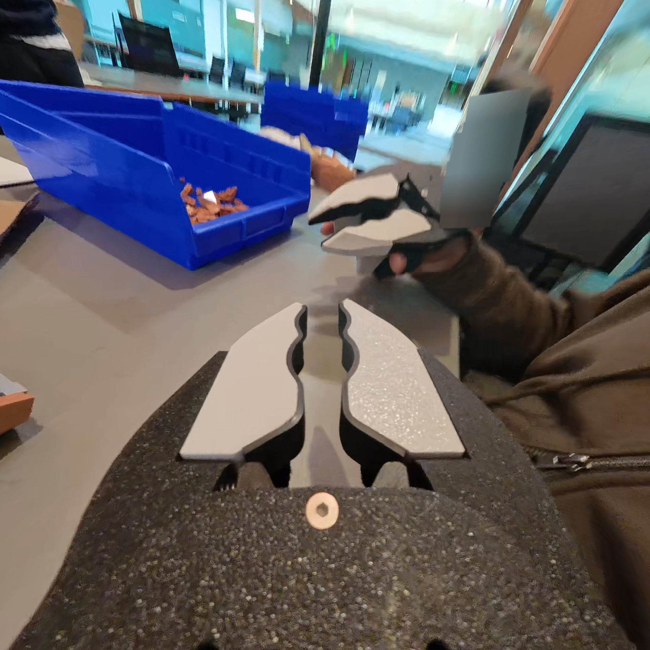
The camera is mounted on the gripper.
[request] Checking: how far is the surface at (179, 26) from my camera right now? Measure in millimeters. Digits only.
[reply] 4840
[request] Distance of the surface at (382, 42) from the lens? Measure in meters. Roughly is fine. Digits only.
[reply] 4.97
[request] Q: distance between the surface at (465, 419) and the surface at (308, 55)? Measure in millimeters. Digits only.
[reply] 6929
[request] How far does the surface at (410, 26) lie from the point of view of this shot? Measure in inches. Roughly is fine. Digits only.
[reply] 188
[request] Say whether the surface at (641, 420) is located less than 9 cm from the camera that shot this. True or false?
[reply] False.
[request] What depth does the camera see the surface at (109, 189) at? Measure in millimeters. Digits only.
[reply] 266
